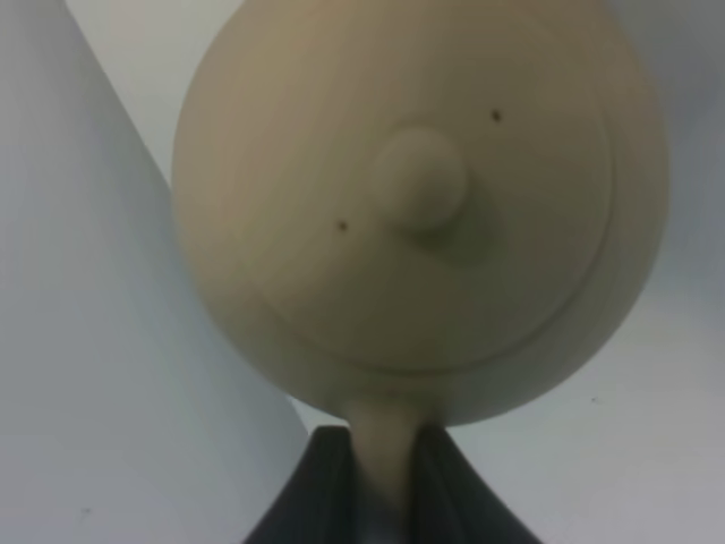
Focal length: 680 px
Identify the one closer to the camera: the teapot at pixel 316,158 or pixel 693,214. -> Out of the teapot at pixel 316,158 and pixel 693,214, closest to the camera is the teapot at pixel 316,158.
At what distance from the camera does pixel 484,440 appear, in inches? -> The camera sees pixel 484,440 at a depth of 11.4 inches.
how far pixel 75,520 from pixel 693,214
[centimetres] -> The distance of pixel 75,520 from pixel 693,214 is about 27.9 centimetres.
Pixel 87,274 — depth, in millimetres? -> Relative to the camera, pixel 87,274 sits at a depth of 298 millimetres.
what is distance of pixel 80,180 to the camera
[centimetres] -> The z-distance from the camera to pixel 80,180 is 29.7 centimetres.
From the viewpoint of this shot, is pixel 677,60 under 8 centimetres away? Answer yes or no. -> no
